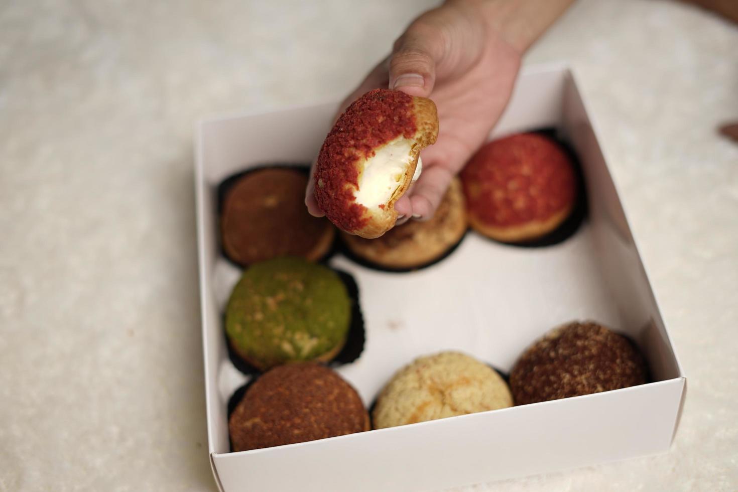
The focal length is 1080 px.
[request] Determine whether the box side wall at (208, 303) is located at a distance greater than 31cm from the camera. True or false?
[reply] True
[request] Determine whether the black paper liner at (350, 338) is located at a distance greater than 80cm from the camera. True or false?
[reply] False
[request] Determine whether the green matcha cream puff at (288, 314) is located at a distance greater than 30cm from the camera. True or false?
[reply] True
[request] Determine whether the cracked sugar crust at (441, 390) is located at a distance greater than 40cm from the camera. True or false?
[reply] True
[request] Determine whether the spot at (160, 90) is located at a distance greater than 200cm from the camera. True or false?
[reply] False
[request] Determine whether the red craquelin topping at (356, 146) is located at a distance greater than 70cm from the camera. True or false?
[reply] False
